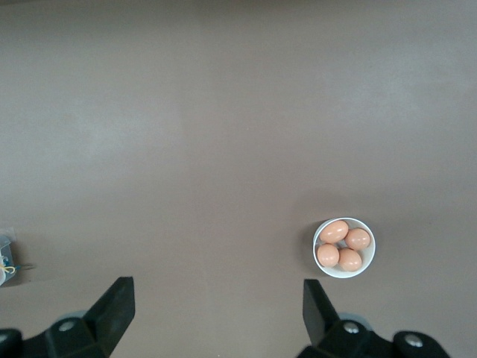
[INFO] camera-to-brown egg @ (x=335, y=231) distance: 21.3 inches
[INFO] the brown egg @ (x=335, y=231)_width: 1.3 inches
[INFO] the bowl @ (x=367, y=253) camera distance: 21.4 inches
[INFO] the brown egg @ (x=335, y=231) tip-to-tip length: 2.1 inches
